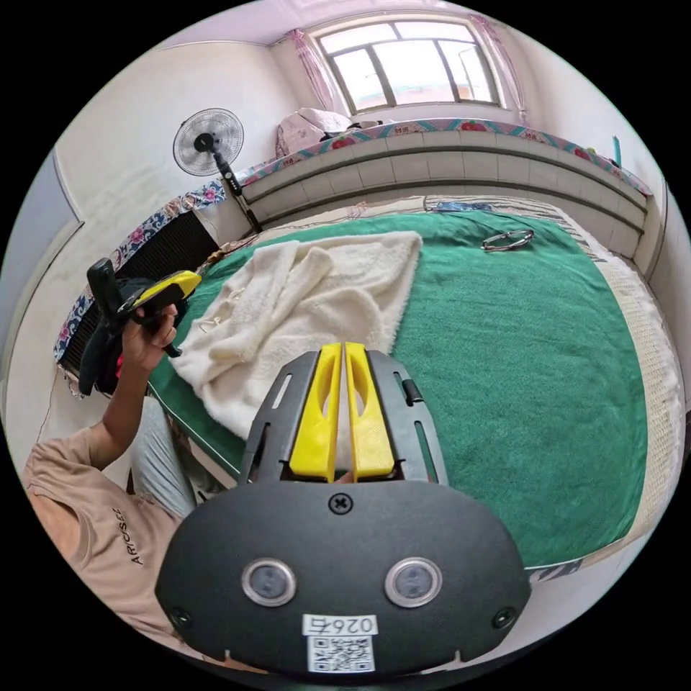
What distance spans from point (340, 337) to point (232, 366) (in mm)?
229

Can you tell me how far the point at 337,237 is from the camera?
489 millimetres

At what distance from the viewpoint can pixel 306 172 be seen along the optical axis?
1071 millimetres

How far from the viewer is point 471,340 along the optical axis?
0.257 m

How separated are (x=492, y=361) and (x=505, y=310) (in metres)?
0.102

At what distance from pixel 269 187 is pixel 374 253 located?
1.455m

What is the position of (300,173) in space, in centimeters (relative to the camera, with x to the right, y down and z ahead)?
(-32.7, -122.6, 108.7)

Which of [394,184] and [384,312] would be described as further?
[394,184]

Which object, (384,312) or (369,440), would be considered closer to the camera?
(369,440)

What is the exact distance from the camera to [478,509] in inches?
1.53

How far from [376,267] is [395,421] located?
1.192ft

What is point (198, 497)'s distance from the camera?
14.76 inches

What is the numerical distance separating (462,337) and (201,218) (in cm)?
171.5

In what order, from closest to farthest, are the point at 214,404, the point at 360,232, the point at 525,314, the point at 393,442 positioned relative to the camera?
the point at 393,442
the point at 525,314
the point at 214,404
the point at 360,232

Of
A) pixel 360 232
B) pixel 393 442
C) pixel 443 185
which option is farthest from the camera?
pixel 443 185

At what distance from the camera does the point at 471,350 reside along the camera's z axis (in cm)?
25.0

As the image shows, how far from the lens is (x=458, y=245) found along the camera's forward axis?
0.391m

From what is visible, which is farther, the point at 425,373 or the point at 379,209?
the point at 379,209

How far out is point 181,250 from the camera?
97.6 centimetres

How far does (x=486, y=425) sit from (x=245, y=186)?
1.981 m

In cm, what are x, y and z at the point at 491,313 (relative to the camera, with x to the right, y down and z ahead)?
(22.7, -5.5, 26.8)

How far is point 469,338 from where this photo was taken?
0.260 m

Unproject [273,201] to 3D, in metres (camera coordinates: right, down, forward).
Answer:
(-0.590, -1.176, 1.305)
